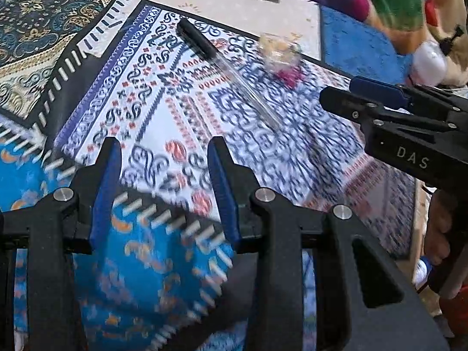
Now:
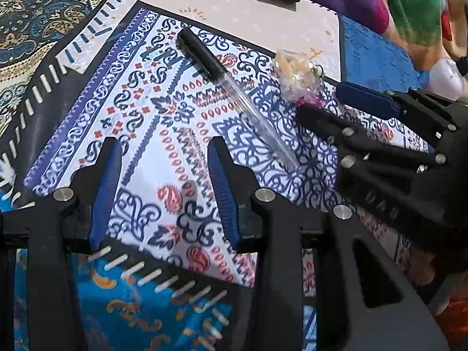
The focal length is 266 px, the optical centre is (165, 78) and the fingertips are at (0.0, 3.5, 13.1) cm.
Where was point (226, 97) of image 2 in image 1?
[219, 72]
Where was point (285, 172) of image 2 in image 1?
[271, 131]
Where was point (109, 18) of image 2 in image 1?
[119, 13]
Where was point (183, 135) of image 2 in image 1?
[184, 101]
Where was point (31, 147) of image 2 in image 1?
[59, 115]
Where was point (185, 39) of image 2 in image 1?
[184, 27]
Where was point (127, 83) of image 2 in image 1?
[137, 63]
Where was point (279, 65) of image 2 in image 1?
[263, 46]
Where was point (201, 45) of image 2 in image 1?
[197, 32]
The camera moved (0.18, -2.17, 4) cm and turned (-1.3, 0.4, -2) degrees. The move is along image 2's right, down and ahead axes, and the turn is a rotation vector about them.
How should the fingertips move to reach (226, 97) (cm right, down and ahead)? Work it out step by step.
In image 1: (219, 72)
Lens distortion: small
With the camera's turn undone = (219, 72) rotated by (1.3, -0.4, 2) degrees = (217, 68)
Shift in y = 68 - 97 = -29 px
Pixels from centre = 68 - 78 = -10 px
Depth = (focal length × move down - pixels from centre × move ahead) / shift = (266 × (-2.17) - (-10) × 4) / (-29) = (-577.22 - (-40)) / (-29) = -537.22 / (-29) = 18.5 cm
Right of the camera ≈ 4.4 cm
Down from the camera ≈ 1.4 cm
Offset = (right, down, depth) - fingertips = (4.4, 1.4, 18.5) - (0.0, 3.5, 13.1) = (4.4, -2.1, 5.4) cm
If I closed now, would that point be between the fingertips? no
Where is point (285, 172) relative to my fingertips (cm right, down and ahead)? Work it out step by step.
In image 1: (271, 131)
Lens distortion: too large to triangulate
Depth by eye ≈ 15.2 cm
Right of the camera ≈ 7.8 cm
Down from the camera ≈ 6.1 cm
Offset = (right, down, depth) - fingertips = (7.8, 6.1, 15.2) - (0.0, 3.5, 13.1) = (7.8, 2.6, 2.1) cm
If I closed now, would that point be between the fingertips? no
